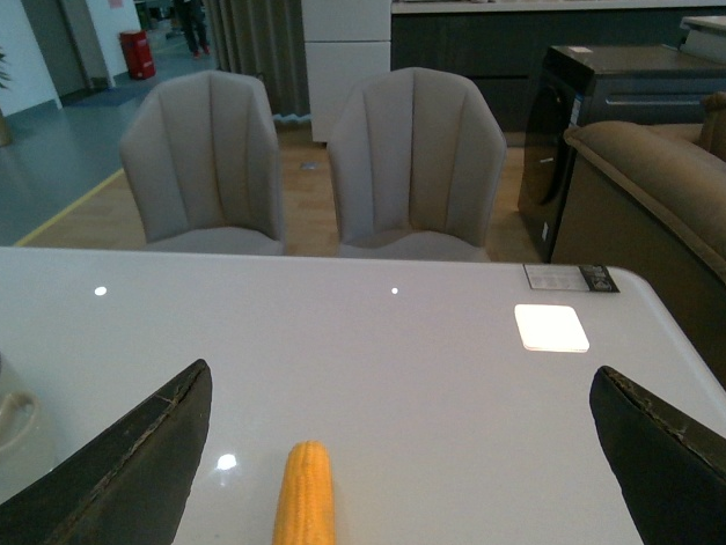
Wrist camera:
Question: Which is further into the scene, pixel <67, 378> or pixel <415, 496>?
Answer: Pixel <67, 378>.

Question: Okay, pixel <64, 439> versus pixel <534, 289>: which one's closer to the camera?
Answer: Pixel <64, 439>.

Question: how far away is pixel <24, 502> from the camera in this shot
Answer: 0.061m.

Question: quick check: pixel <14, 512> or pixel <21, 432> closer to cam?
Answer: Pixel <14, 512>.

